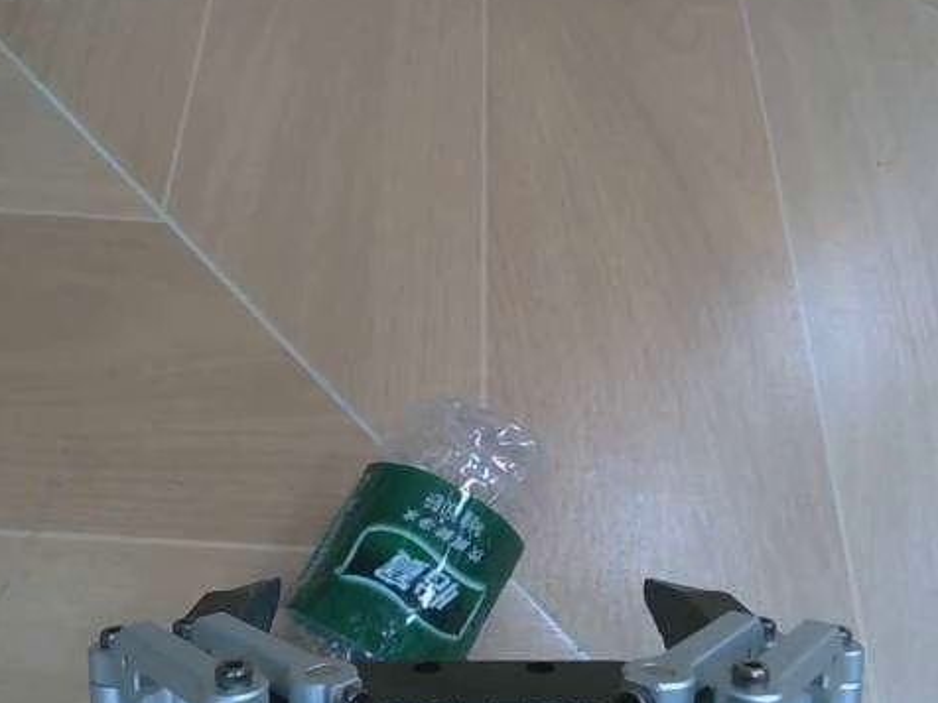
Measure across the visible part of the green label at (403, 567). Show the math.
Actual size ≈ 5.4 cm
Opposite edges: (332, 529), (488, 613)
Size in the image = √((488 - 332)² + (613 - 529)²) = 177 px
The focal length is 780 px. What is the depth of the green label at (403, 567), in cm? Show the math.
Distance from the camera = focal length · actual size / size in the image = 780 · 5.4 / 177 = 23.8 cm
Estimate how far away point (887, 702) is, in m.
0.277
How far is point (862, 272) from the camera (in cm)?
35.3
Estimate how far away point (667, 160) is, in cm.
37.1
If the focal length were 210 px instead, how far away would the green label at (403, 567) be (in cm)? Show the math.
Distance from the camera = focal length · actual size / size in the image = 210 · 5.4 / 177 = 6.4 cm
